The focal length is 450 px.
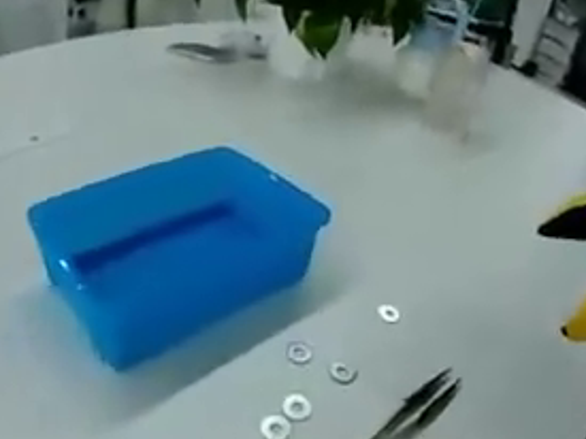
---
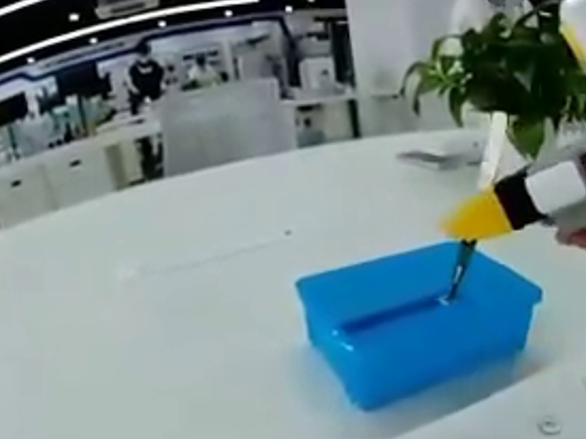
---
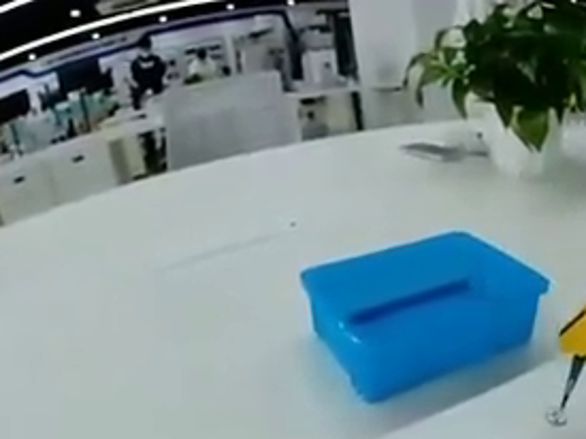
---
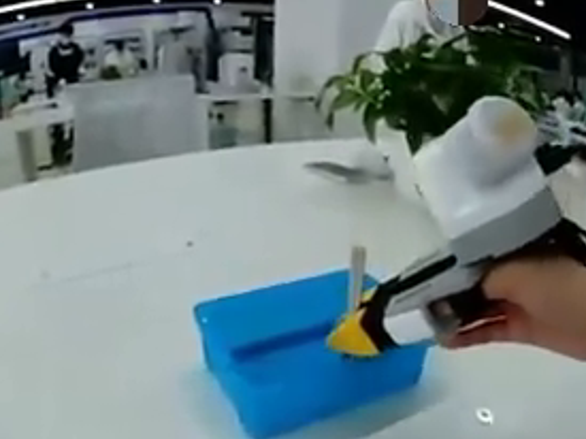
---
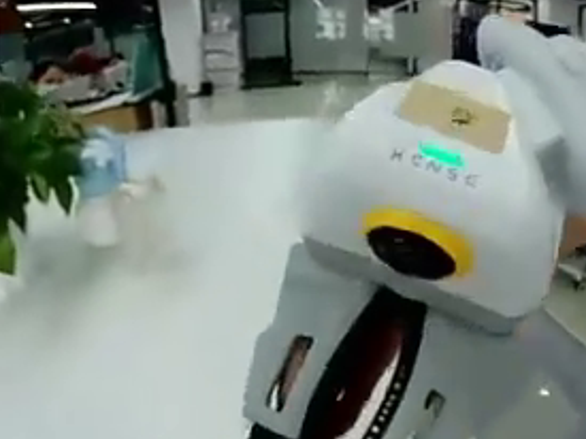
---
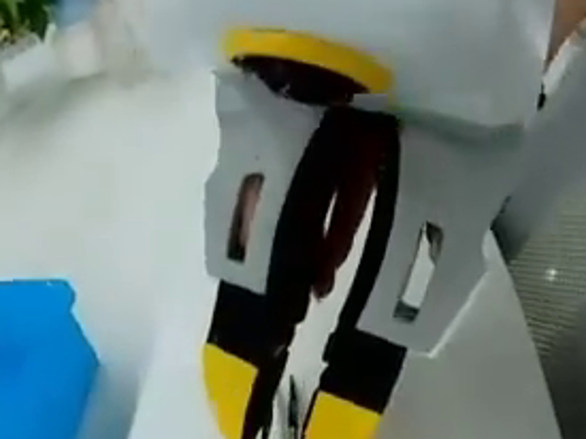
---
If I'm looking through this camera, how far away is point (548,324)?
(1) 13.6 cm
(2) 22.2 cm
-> (2)
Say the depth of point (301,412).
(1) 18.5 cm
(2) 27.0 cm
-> (1)
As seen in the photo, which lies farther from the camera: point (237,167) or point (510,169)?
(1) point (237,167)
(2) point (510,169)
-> (1)
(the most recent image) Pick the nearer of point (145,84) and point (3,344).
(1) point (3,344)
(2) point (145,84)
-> (1)
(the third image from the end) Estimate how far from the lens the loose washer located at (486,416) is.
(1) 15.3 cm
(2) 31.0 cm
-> (2)
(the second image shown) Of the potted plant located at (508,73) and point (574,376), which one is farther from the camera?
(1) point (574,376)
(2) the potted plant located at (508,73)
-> (2)
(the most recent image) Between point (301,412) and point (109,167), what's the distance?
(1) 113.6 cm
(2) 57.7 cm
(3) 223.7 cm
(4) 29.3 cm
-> (4)
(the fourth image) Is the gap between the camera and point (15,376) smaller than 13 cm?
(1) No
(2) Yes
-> (1)
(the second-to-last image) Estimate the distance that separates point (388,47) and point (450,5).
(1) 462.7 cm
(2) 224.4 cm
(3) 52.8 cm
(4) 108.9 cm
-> (4)
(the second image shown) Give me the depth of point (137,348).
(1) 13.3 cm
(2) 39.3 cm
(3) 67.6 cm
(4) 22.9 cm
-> (2)
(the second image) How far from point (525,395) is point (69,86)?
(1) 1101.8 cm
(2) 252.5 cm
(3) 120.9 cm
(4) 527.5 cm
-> (4)
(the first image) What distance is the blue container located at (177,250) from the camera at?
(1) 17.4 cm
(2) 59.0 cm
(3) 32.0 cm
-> (3)
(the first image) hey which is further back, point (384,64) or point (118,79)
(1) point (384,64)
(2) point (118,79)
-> (1)
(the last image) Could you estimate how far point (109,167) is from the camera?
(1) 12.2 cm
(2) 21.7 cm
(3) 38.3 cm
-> (3)
